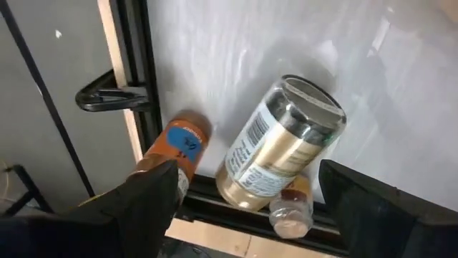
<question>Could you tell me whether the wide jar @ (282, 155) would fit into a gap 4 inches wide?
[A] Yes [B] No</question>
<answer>A</answer>
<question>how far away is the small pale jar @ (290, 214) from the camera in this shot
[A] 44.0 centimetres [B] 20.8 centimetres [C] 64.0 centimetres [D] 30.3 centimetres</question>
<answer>B</answer>
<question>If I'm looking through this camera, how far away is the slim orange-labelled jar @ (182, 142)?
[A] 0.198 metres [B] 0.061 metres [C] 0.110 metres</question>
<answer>A</answer>
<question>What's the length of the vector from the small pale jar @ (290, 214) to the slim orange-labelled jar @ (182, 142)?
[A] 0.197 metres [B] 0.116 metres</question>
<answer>B</answer>
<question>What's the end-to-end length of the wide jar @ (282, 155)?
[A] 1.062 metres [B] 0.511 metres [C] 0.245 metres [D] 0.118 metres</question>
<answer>D</answer>
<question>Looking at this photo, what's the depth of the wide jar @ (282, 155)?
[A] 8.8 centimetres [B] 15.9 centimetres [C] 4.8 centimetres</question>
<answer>B</answer>
